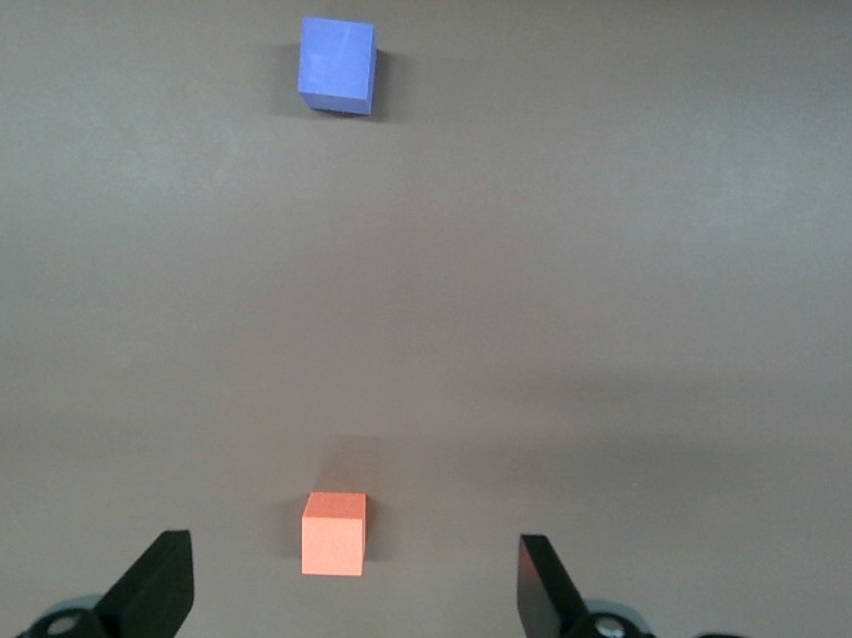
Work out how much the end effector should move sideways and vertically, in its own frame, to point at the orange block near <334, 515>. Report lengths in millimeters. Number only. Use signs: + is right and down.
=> (-48, 153)
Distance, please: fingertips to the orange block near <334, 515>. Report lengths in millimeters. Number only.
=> 404
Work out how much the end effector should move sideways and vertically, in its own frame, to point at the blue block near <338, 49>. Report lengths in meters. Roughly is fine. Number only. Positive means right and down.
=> (-0.04, -0.27)
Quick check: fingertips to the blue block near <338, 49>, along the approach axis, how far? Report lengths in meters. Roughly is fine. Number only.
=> 0.33
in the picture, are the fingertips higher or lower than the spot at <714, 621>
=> higher
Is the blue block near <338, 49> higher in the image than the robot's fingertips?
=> yes
